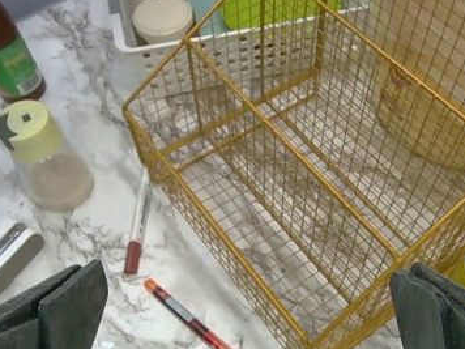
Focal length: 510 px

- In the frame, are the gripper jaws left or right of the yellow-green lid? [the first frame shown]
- right
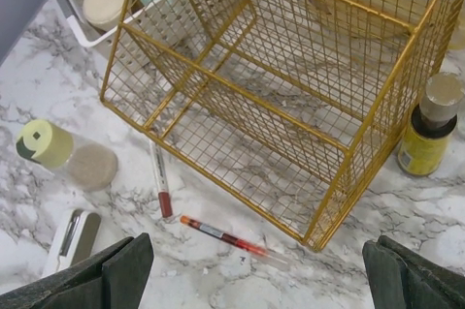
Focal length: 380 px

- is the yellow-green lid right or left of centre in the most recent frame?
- left
